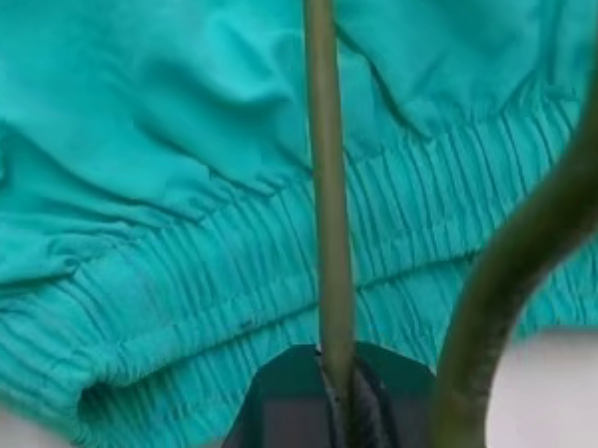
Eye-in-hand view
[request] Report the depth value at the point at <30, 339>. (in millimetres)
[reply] ~131 millimetres
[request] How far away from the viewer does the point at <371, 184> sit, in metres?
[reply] ~0.146 metres
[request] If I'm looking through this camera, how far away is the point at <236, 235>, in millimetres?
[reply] ~140 millimetres
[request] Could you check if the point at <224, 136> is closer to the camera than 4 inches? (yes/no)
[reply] No
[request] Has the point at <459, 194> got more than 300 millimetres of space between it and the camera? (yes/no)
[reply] No
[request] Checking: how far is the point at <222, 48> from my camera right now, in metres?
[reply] ~0.152 metres
